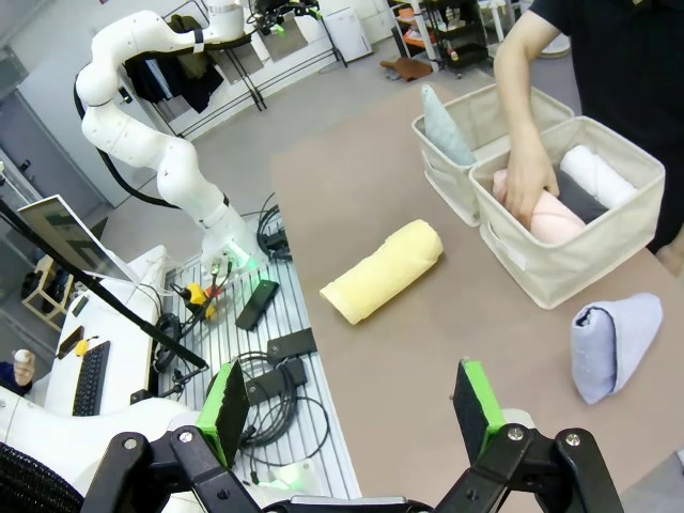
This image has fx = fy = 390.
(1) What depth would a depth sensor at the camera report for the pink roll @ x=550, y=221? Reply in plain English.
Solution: I'd say 0.520 meters.
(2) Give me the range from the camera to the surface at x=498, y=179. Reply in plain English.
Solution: It's 0.620 meters away.
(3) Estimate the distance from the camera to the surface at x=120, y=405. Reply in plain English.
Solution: The depth is 0.866 meters.
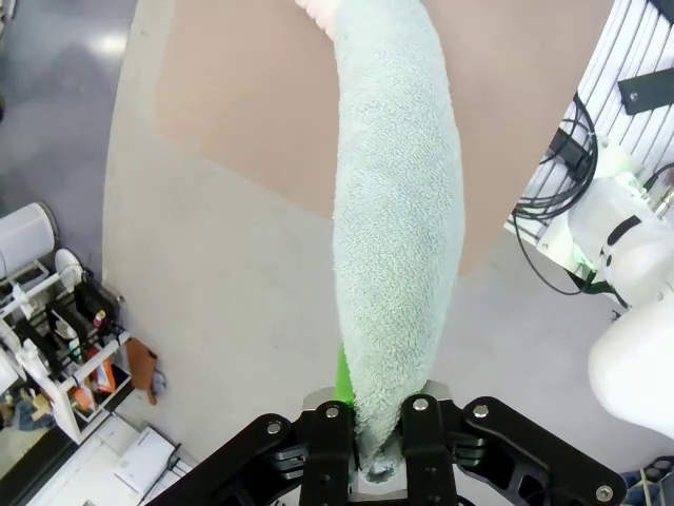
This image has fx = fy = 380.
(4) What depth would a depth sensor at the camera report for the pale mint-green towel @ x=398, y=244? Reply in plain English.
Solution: I'd say 0.127 meters.
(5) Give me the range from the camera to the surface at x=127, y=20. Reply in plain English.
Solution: It's 1.426 meters away.
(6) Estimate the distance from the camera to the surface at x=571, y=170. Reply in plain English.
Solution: The depth is 0.526 meters.
